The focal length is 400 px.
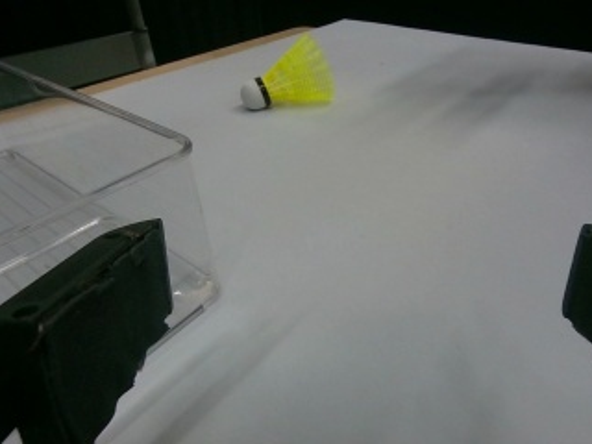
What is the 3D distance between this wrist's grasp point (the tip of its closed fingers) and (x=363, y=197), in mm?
151

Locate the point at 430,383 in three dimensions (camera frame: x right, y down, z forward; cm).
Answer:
(5.3, 6.4, 15.4)

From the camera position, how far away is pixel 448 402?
0.15m

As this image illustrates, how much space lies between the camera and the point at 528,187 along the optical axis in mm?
259

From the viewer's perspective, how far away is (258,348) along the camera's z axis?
0.565ft

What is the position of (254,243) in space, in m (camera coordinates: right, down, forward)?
(-0.023, 0.012, 0.227)

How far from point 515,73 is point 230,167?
0.36m

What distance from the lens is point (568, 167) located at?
0.911 ft

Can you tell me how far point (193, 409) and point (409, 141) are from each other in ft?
0.82

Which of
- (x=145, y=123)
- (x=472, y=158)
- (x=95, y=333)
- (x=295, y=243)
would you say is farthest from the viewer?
(x=472, y=158)

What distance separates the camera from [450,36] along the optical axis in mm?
578

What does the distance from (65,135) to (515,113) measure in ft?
1.17

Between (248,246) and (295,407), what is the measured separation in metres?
0.10

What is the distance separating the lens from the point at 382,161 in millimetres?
295

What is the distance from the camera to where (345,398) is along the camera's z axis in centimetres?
15.2

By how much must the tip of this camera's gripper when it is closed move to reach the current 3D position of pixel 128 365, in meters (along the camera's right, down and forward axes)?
(-0.049, 0.018, -0.037)

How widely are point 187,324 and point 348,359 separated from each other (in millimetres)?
74

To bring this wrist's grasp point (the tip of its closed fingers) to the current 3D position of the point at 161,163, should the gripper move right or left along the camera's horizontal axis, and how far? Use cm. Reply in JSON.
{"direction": "left", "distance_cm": 6.5}

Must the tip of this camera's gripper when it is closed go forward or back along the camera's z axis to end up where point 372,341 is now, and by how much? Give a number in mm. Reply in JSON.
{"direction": "forward", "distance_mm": 59}

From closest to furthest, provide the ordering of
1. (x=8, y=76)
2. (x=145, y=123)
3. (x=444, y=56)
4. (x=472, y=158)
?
1. (x=145, y=123)
2. (x=8, y=76)
3. (x=472, y=158)
4. (x=444, y=56)

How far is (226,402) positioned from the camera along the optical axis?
15.4cm

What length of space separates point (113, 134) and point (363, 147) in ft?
0.60

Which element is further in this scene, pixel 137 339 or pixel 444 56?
pixel 444 56

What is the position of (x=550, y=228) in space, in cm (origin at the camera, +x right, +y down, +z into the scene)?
(15.0, 0.4, 22.5)

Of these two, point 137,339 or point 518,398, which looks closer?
point 137,339

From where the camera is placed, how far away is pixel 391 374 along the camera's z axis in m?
0.16

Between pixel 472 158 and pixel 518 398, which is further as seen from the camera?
pixel 472 158
